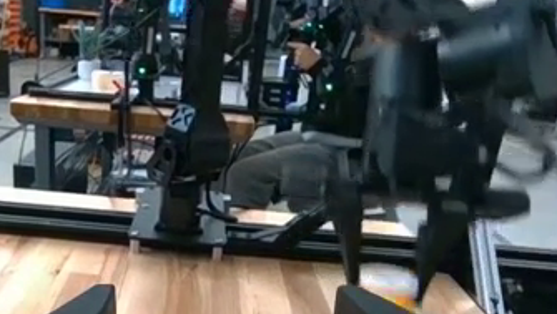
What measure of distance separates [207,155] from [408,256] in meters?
0.309

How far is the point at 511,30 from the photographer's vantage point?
42.9cm

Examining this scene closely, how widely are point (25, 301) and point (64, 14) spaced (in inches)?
187.43

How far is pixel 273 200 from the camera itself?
791mm

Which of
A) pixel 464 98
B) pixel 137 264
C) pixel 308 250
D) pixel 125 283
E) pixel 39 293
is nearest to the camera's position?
pixel 464 98

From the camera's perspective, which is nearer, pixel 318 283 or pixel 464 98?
pixel 464 98

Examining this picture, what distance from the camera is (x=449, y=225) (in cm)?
43.0

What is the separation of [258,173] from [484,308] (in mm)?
329

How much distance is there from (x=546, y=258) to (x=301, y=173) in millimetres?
370

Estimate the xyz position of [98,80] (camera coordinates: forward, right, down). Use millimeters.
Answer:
(1989, -675, -290)

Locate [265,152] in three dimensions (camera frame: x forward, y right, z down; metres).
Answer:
(0.775, -0.021, -0.006)

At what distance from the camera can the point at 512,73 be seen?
1.395 ft

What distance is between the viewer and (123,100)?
5.502 ft

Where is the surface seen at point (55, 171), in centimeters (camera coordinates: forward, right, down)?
(187.2, -81.0, 4.9)

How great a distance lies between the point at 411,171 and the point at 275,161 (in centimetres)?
35.1

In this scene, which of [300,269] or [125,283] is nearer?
[125,283]

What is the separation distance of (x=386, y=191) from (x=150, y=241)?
0.376 m

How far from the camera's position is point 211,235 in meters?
0.726

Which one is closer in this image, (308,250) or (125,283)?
(125,283)

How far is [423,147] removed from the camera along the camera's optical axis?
42.1 cm

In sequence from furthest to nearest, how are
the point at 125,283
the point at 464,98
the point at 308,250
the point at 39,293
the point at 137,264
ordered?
the point at 308,250
the point at 137,264
the point at 125,283
the point at 39,293
the point at 464,98

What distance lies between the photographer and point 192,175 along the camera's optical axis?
2.319 ft

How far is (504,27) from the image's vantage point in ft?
1.417
